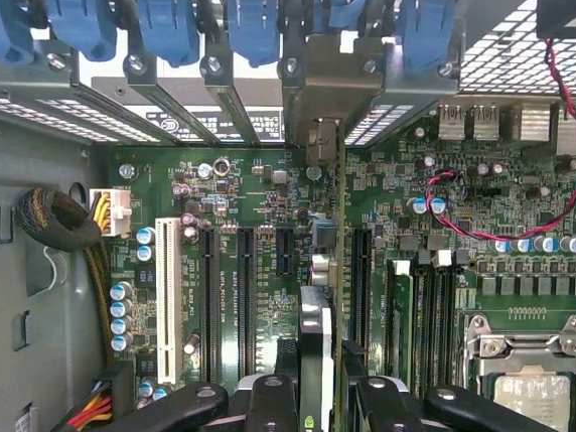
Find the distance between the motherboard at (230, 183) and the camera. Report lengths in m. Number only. 0.215
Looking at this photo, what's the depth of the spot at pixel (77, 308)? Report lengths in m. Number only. 0.196
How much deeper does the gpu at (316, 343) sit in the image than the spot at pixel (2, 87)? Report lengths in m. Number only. 0.028
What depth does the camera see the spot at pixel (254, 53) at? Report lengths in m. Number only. 0.098
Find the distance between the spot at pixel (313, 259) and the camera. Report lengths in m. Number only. 0.156
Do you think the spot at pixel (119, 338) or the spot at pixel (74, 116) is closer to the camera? spot at pixel (74, 116)
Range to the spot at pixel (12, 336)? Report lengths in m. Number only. 0.153
